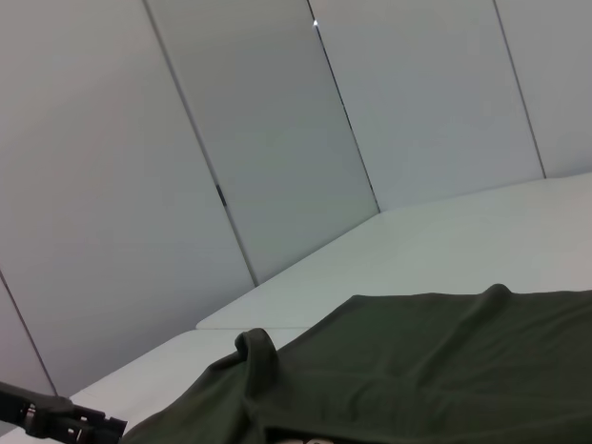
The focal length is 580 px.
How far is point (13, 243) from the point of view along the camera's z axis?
1.01 metres

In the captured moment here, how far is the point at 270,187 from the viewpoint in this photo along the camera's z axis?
1.20 m

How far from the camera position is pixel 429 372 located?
1.655 ft

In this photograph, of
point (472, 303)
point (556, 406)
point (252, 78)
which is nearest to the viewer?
point (556, 406)

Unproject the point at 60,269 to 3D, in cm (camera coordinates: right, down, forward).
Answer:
(-41.5, 8.3, 103.2)

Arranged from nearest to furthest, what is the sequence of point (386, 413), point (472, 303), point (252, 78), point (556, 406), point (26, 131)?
point (556, 406)
point (386, 413)
point (472, 303)
point (26, 131)
point (252, 78)

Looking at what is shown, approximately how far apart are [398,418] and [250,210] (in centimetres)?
75.5

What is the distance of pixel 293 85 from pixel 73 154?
475mm

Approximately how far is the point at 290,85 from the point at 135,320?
578 mm

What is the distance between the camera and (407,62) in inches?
46.91

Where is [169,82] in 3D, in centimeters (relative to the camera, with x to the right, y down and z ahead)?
(-23.5, -25.9, 108.2)

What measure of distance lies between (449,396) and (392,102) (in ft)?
2.95

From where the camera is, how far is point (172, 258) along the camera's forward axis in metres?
1.09

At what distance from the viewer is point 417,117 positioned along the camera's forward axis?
123.0 cm

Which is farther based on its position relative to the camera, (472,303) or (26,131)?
(26,131)

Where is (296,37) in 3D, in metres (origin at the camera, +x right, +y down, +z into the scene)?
(0.000, -0.399, 1.258)

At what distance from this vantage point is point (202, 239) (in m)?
1.11

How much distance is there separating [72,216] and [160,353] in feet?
1.00

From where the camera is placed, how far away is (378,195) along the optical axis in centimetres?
139.0

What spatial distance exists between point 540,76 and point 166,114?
67.9 centimetres

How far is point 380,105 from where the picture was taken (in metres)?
1.28

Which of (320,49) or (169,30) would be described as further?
(320,49)

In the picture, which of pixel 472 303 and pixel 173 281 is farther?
pixel 173 281
